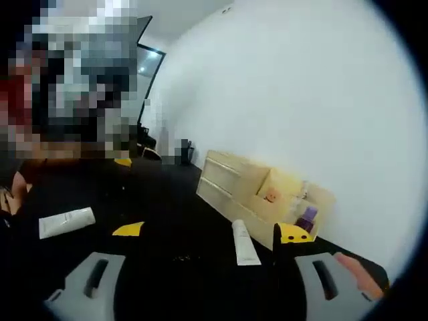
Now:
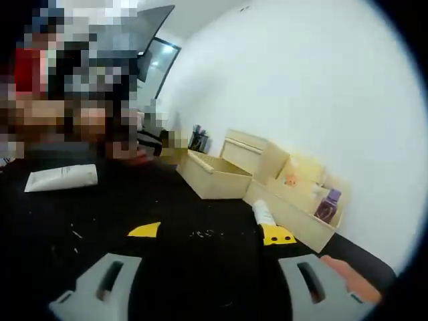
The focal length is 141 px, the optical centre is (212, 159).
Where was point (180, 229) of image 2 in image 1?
[166, 255]
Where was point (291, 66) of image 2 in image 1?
[274, 73]
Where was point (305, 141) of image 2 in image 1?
[288, 152]
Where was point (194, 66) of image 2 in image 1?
[178, 73]
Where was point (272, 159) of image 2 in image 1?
[251, 177]
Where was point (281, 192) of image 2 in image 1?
[261, 207]
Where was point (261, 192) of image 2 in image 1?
[240, 211]
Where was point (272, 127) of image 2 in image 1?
[254, 138]
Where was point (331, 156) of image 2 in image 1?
[313, 166]
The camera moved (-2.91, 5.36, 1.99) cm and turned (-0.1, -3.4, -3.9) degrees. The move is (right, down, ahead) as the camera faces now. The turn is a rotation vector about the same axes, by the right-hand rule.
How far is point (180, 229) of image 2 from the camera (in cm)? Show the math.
Same point in image 1: (166, 255)
Lens distortion: too large to triangulate
Depth ≈ 14.7 cm
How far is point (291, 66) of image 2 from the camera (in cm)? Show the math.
Same point in image 1: (274, 73)
Lens distortion: too large to triangulate
Depth ≈ 44.6 cm
